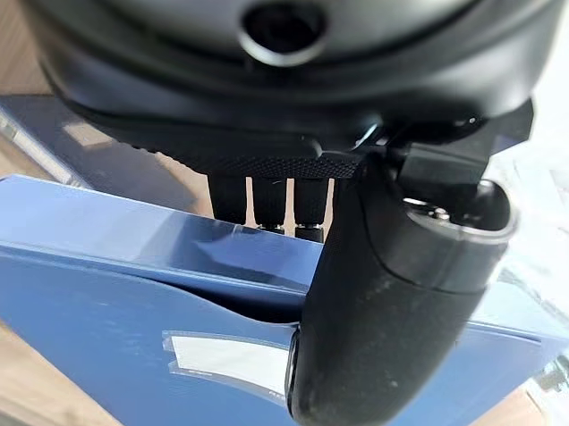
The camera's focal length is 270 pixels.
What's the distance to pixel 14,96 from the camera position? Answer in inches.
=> 16.6
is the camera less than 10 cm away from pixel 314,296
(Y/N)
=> Y
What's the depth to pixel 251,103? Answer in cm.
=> 5.5
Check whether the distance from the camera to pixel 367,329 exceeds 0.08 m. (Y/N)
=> N
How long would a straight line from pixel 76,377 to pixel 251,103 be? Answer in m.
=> 0.178
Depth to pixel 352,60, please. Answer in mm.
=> 48
